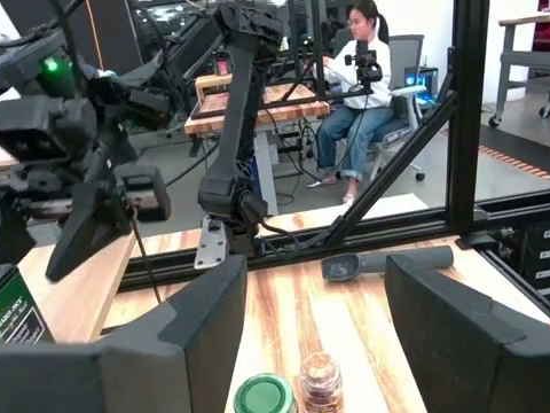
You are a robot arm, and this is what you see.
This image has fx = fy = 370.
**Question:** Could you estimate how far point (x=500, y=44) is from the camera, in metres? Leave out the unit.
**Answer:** 3.44

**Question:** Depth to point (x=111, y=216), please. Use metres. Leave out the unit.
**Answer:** 0.31

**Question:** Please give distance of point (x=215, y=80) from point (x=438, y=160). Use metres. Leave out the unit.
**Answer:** 1.85

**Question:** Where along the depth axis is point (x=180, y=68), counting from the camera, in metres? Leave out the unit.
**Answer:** 0.47

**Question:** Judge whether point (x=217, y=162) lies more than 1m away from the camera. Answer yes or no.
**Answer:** No.

